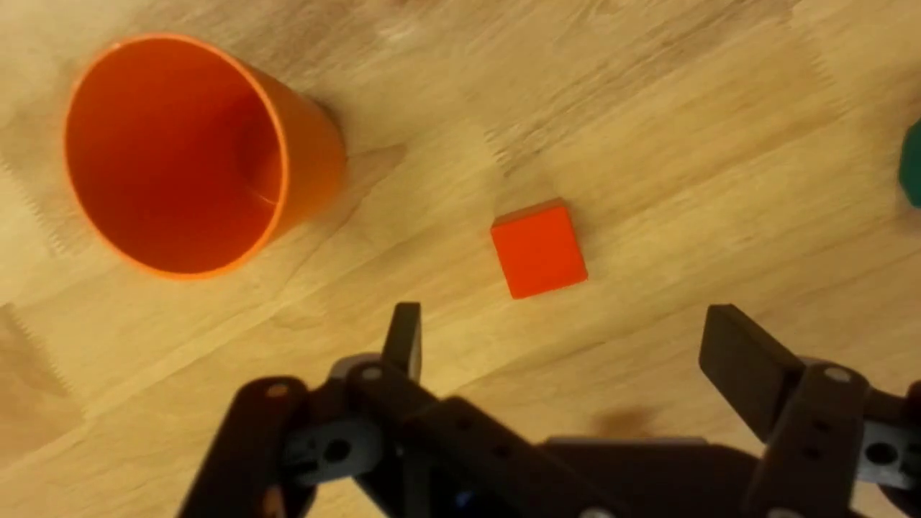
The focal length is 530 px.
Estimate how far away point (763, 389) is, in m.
0.13
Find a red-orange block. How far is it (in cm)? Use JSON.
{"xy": [535, 243], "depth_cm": 21.3}
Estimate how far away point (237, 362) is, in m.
0.27
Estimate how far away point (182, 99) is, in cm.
20.2
